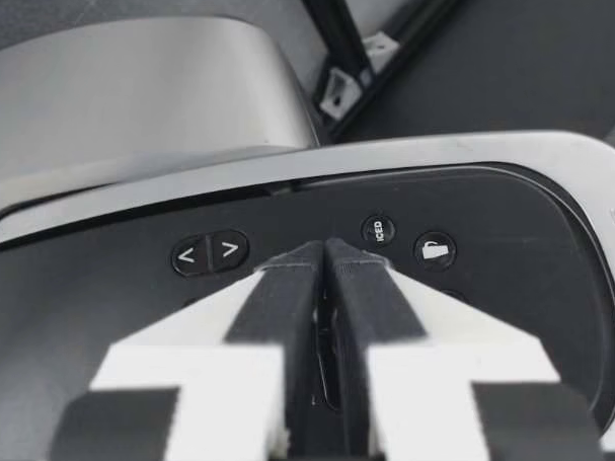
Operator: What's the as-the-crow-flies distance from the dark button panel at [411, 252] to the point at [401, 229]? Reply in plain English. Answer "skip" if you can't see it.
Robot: Straight line: 0.007 meters.
